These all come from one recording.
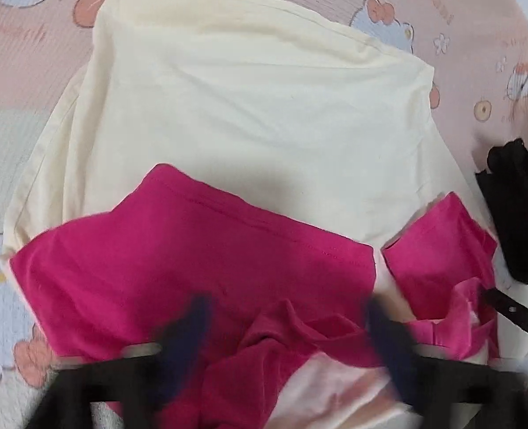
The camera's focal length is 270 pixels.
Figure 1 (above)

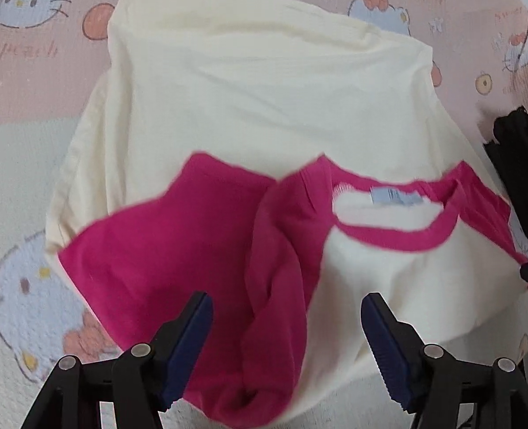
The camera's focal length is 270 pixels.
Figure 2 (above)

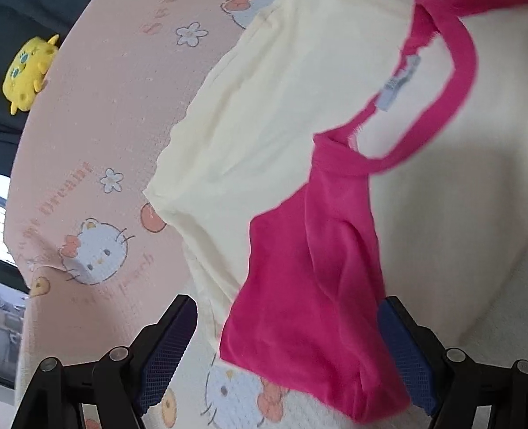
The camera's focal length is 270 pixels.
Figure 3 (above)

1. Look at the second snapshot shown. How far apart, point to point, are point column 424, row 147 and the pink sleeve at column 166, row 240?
0.304 meters.
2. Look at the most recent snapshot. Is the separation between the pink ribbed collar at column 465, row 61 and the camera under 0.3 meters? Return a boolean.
True
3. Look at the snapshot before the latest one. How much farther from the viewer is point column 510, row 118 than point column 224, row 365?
0.162 meters.
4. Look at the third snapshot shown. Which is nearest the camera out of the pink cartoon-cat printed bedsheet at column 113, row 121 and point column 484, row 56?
Point column 484, row 56.
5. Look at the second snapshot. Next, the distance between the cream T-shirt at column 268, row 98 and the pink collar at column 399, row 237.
0.182 meters.
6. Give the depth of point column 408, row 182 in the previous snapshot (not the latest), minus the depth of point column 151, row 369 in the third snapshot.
0.180 meters.
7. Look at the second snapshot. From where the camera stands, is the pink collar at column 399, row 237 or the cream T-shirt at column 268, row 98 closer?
The pink collar.
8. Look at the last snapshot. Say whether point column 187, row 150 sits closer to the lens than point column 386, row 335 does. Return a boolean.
False
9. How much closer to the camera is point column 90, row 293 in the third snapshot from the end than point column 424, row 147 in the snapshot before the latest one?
0.150 meters.
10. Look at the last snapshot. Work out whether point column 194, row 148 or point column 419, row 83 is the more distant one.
Point column 194, row 148.
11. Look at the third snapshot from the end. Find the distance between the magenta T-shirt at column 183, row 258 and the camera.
0.168 meters.
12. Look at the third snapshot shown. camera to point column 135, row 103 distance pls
0.412 meters.
